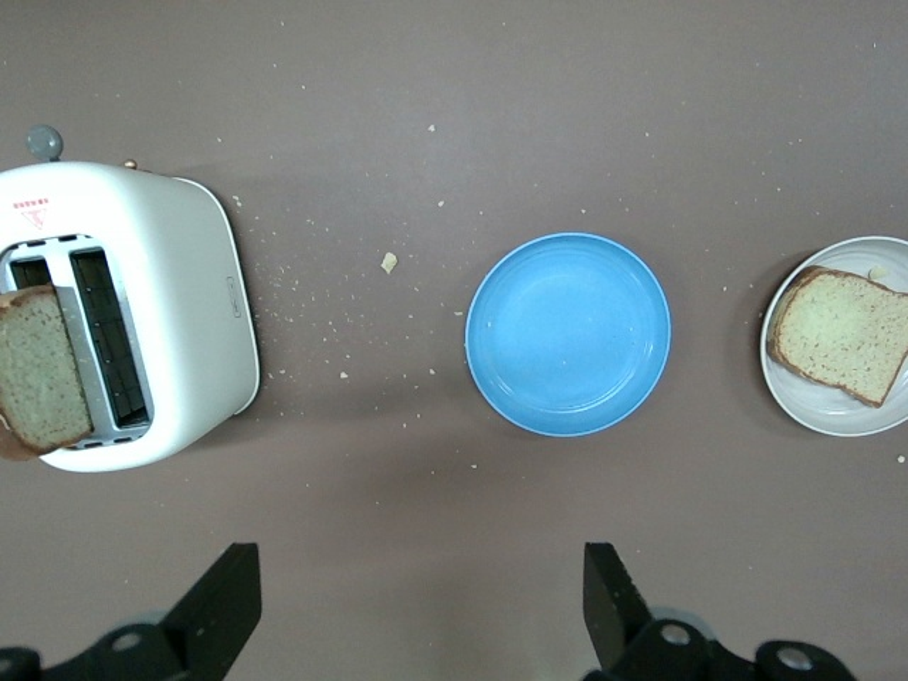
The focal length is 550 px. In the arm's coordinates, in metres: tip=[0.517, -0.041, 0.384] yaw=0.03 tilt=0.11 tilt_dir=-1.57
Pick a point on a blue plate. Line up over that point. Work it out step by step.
Blue plate: pixel (569, 325)
Where the gripper would land: (449, 329)
Error right in the image ≈ 0.120 m
Error up in the image ≈ 0.003 m
Image right, in the arm's axes = (cos(yaw), sin(yaw)) = (cos(0.03), sin(0.03)) = (1.000, 0.030)
Image up, in the arm's axes = (-sin(yaw), cos(yaw)) = (-0.030, 1.000)
Move = error right · image right + error up · image up = 0.120 · (1.000, 0.030) + 0.003 · (-0.030, 1.000) = (0.120, 0.007) m
New position = tip + move = (0.517, -0.041) + (0.120, 0.007) = (0.637, -0.034) m
Distance to move = √(0.120² + 0.007²) = 0.120 m
Lined up already (within 0.02 m)? 0.120 ≥ 0.02, so no
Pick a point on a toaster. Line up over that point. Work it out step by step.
Toaster: pixel (134, 247)
Where the gripper would land: (449, 329)
Error right in the image ≈ -0.212 m
Error up in the image ≈ 0.089 m
Image right, in the arm's axes = (cos(yaw), sin(yaw)) = (cos(0.03), sin(0.03)) = (1.000, 0.030)
Image up, in the arm's axes = (-sin(yaw), cos(yaw)) = (-0.030, 1.000)
Move = error right · image right + error up · image up = -0.212 · (1.000, 0.030) + 0.089 · (-0.030, 1.000) = (-0.215, 0.083) m
New position = tip + move = (0.517, -0.041) + (-0.215, 0.083) = (0.302, 0.042) m
Distance to move = √((-0.215)² + 0.083²) = 0.230 m
Lined up already (within 0.02 m)? 0.230 ≥ 0.02, so no
